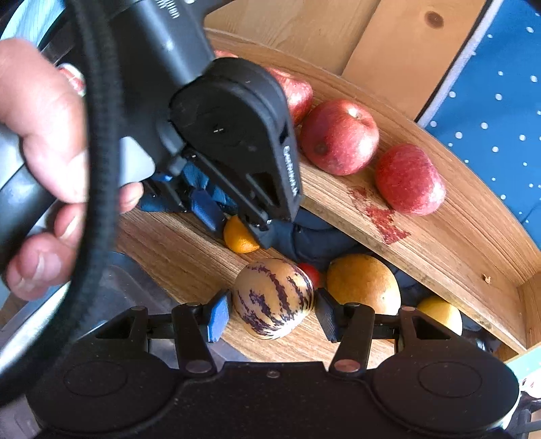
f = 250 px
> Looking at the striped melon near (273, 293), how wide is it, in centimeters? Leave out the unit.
4.2
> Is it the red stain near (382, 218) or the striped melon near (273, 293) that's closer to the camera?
striped melon
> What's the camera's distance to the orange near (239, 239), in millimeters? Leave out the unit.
195
